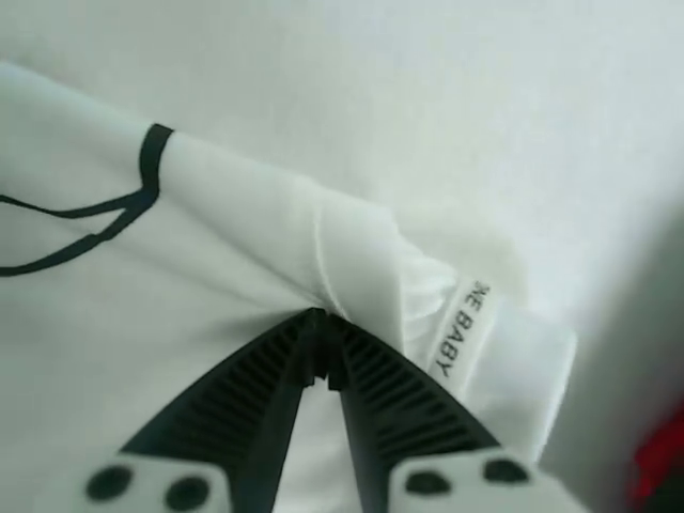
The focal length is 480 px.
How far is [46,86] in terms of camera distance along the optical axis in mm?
107

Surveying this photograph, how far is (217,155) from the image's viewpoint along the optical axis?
112 millimetres

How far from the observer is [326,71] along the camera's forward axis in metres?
0.108

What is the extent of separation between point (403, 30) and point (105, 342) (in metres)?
0.106

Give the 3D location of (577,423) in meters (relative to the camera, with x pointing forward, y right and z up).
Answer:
(0.128, 0.059, -0.044)

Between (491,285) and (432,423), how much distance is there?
0.045 meters

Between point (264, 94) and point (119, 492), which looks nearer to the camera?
point (119, 492)

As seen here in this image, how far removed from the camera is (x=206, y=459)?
0.268ft

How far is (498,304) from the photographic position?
0.123m

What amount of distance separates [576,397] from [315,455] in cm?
7.2

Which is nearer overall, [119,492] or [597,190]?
[119,492]

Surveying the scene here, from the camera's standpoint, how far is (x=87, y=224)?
0.116 meters

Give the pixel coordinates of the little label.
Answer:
(461, 327)

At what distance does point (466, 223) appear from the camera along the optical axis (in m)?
0.118

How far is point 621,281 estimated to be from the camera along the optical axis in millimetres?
120

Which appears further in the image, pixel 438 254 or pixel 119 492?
pixel 438 254

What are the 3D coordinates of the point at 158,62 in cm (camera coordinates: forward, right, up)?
(10.7, -4.3, 4.3)
